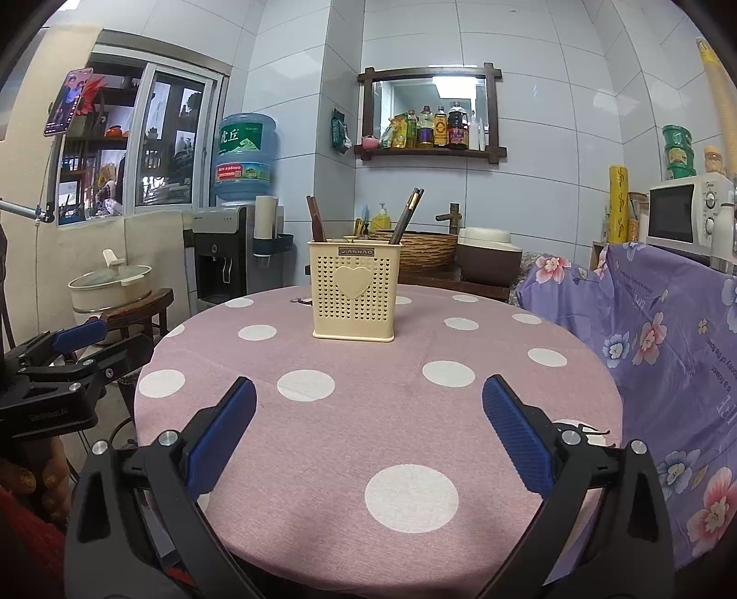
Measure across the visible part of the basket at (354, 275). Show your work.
True span: about 12.9 cm
Opposite edges: (311, 287), (395, 292)
Apparent span = sqrt((395 - 311)^2 + (292 - 287)^2) = 84 px
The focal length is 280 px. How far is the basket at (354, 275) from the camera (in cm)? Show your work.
Depth = focal length * true span / apparent span = 280 * 12.9 / 84 = 43.0 cm
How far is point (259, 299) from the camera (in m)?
0.648
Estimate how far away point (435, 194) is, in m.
1.307
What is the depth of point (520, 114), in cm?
103.0
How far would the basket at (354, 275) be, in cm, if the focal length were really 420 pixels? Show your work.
Depth = focal length * true span / apparent span = 420 * 12.9 / 84 = 64.5 cm
